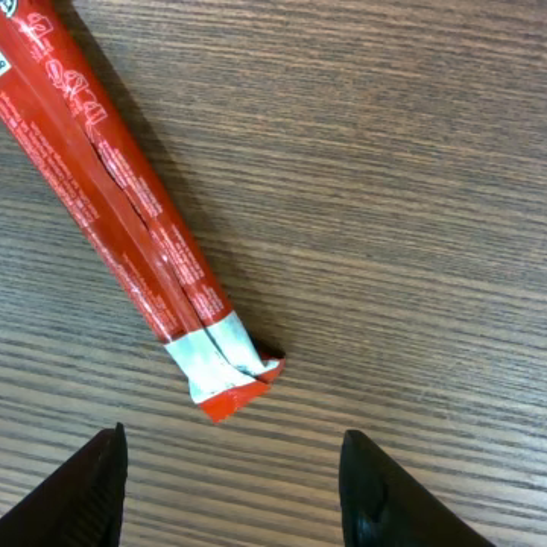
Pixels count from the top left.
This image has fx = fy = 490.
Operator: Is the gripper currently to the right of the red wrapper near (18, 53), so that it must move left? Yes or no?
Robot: Yes
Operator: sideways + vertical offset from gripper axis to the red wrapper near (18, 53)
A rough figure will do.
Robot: Go 2 in to the left and 3 in up.
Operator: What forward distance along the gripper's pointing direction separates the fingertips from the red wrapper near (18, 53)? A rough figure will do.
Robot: The red wrapper near (18, 53): 2 in.
